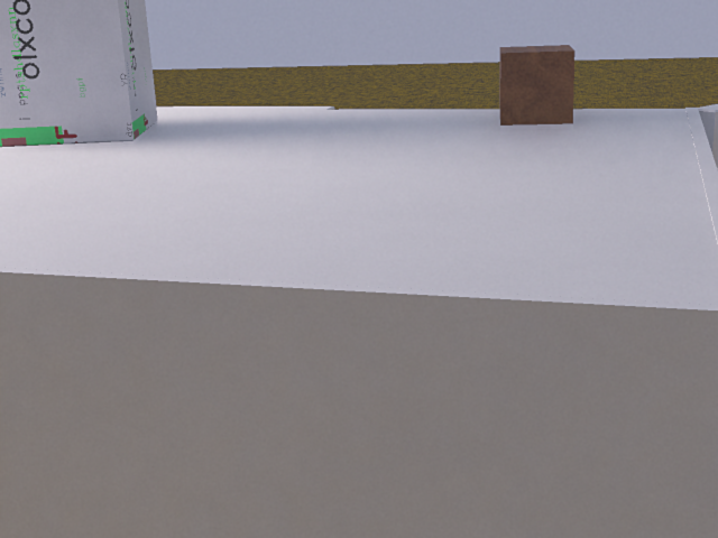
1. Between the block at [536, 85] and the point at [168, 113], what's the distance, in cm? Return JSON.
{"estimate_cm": 23.0}
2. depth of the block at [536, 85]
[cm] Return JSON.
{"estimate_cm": 47.3}
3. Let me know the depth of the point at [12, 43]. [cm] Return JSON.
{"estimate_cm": 46.8}
